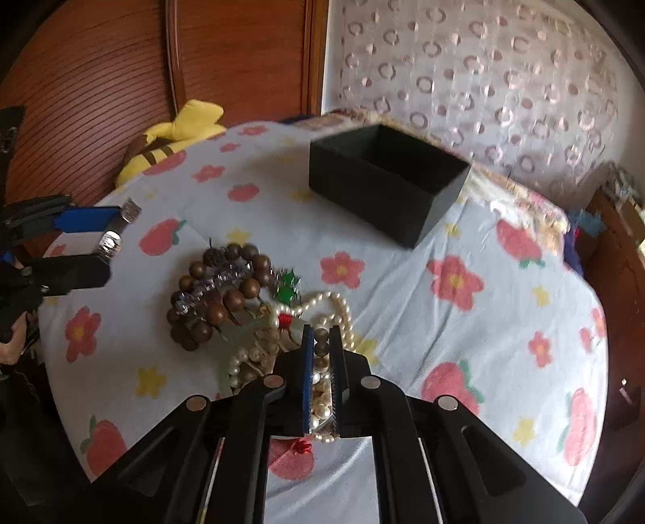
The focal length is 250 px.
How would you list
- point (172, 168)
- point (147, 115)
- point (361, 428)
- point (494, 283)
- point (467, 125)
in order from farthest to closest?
point (467, 125), point (147, 115), point (172, 168), point (494, 283), point (361, 428)

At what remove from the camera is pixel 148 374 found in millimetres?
126

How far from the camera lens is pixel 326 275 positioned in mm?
184

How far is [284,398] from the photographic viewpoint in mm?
74

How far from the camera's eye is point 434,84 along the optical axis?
4.278ft

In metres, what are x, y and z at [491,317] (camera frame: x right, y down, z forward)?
(0.138, 0.037, 0.165)

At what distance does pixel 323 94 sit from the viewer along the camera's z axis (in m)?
1.862

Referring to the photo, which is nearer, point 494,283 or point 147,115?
point 494,283

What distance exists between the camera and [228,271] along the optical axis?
0.162 m

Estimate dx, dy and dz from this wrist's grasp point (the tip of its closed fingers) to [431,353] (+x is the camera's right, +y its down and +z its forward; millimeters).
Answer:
(72, 18, 19)

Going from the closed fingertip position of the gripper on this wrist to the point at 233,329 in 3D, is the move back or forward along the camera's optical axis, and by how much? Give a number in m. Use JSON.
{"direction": "forward", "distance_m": 0.019}

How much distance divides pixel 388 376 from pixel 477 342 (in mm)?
76

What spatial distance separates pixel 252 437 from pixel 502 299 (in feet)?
0.714

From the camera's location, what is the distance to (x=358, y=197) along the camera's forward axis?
0.209 metres

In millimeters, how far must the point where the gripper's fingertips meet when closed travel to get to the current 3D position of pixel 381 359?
44

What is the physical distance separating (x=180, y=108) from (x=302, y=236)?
792 mm

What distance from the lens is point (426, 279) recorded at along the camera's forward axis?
186mm

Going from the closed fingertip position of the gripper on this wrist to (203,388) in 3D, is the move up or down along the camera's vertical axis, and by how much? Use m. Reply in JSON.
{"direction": "down", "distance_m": 0.034}

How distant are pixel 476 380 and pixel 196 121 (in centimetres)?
75.7

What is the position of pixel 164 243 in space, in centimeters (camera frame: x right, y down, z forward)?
(-14.7, -2.7, 19.8)

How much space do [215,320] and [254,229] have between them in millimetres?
98

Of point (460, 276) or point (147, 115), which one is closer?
point (460, 276)

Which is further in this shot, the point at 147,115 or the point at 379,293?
the point at 147,115

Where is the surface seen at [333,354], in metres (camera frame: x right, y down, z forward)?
(0.005, 0.033, 0.095)

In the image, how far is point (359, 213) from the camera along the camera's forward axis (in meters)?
0.219

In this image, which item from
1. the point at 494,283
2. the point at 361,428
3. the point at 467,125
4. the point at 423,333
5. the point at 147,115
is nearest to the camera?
the point at 361,428

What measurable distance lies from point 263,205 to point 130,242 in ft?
0.484
